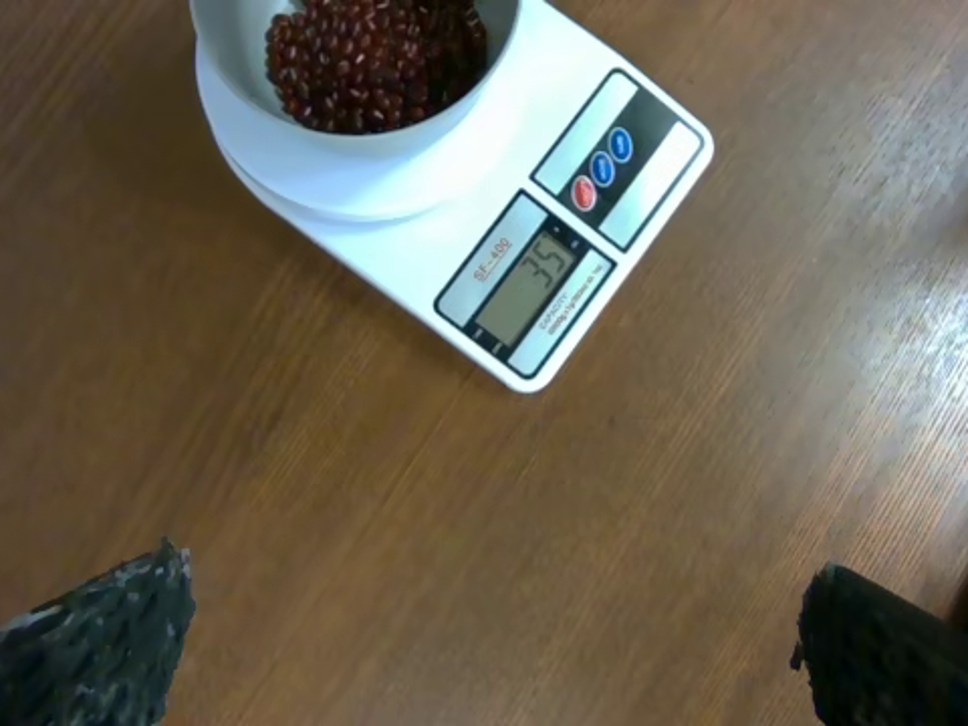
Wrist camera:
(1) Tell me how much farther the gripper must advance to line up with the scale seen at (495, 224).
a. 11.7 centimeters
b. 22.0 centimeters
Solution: b.
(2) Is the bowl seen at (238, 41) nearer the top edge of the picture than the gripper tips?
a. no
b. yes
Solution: b.
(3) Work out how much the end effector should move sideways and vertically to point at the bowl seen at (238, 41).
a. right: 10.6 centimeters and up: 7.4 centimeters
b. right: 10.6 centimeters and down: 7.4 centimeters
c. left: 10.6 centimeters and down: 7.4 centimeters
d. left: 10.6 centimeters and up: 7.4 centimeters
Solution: d.
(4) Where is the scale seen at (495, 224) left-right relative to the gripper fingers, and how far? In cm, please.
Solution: Left: 0.5 centimeters.
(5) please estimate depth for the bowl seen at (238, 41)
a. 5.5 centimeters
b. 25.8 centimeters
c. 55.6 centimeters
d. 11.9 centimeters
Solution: b.
